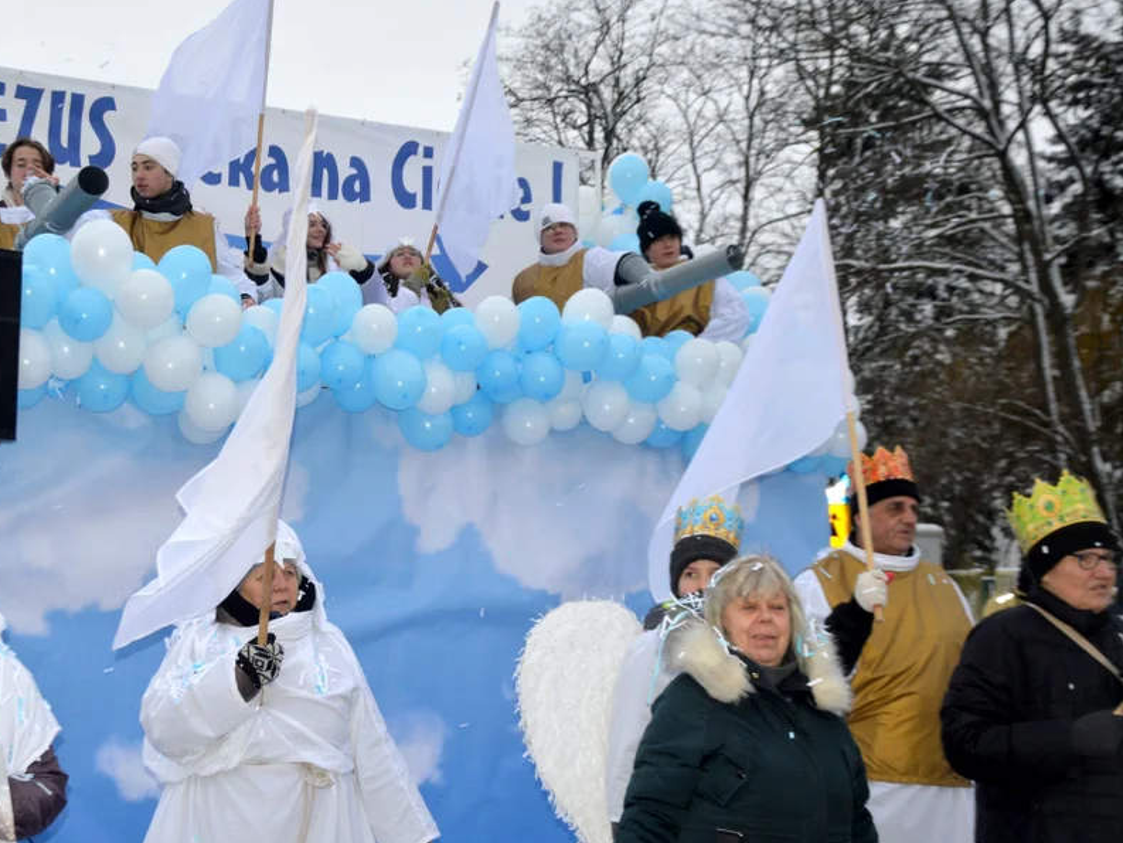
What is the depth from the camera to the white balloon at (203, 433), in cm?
529.3
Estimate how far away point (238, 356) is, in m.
5.117
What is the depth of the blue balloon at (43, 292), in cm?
477.0
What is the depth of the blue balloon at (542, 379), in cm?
568.0
